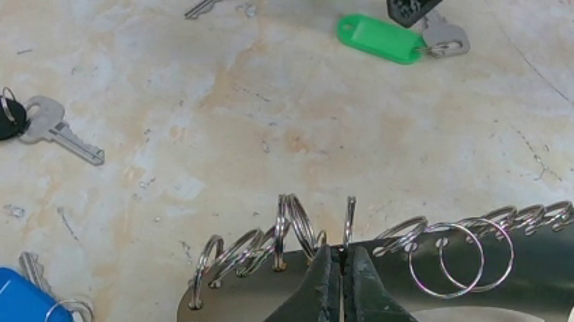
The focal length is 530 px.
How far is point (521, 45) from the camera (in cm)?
28.8
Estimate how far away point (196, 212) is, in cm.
24.2
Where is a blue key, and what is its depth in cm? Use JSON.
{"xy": [3, 298], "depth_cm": 21.8}
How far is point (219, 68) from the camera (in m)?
0.275
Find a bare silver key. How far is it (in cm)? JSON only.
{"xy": [45, 112], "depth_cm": 25.9}
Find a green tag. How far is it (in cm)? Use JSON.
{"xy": [384, 40], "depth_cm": 28.2}
